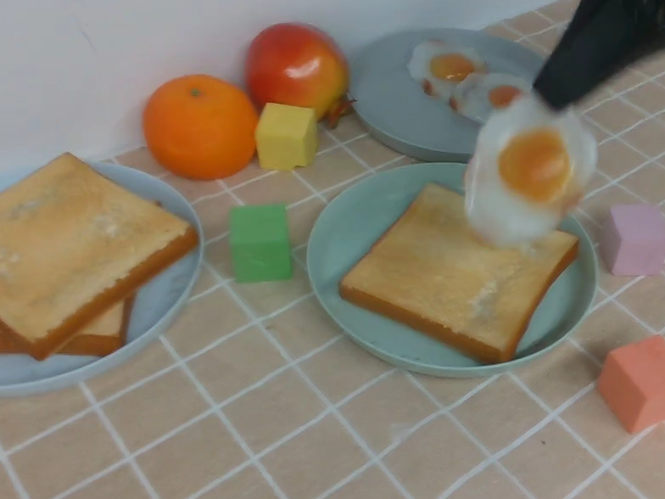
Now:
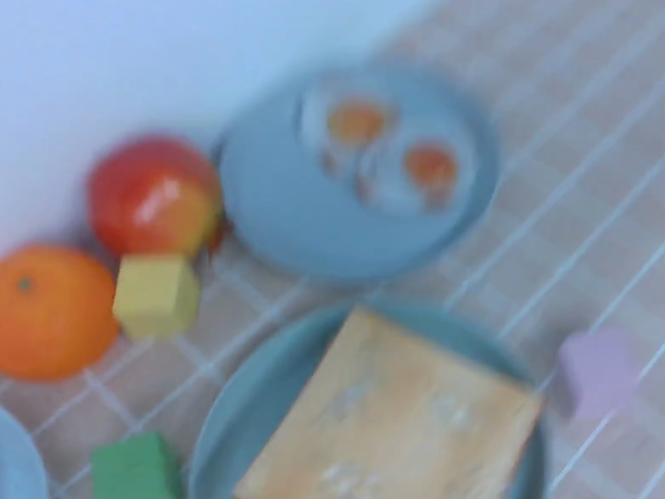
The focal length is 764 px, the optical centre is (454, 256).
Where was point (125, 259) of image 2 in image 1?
[268, 105]
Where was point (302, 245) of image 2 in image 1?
[402, 132]
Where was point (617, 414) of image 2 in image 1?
[646, 280]
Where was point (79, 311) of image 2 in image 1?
[233, 125]
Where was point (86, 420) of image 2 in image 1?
[218, 213]
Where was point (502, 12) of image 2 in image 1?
hidden
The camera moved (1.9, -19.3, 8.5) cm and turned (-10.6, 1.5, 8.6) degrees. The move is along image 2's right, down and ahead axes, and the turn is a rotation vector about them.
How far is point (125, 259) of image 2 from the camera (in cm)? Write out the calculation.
In image 1: (268, 105)
Lens distortion: small
Corrected for the turn = (268, 105) rotated by (10.6, -1.5, -8.6) degrees = (203, -17)
Disparity in y = -17 - 259 = -276 px
Pixels from centre = -17 - 256 = -273 px
Depth = (focal length * move down - pixels from centre * move ahead) / disparity = (764 * (-19.3) - (-273) * 8.5) / (-276) = (-14745.2 - (-2320.5)) / (-276) = -12424.7 / (-276) = 45.0 cm
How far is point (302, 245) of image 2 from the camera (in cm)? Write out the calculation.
In image 1: (402, 132)
Lens distortion: small
Corrected for the turn = (402, 132) rotated by (10.6, -1.5, -8.6) degrees = (349, -8)
Disparity in y = -8 - 245 = -253 px
Pixels from centre = -8 - 256 = -264 px
Depth = (focal length * move down - pixels from centre * move ahead) / disparity = (764 * (-19.3) - (-264) * 8.5) / (-253) = (-14745.2 - (-2244)) / (-253) = -12501.2 / (-253) = 49.4 cm
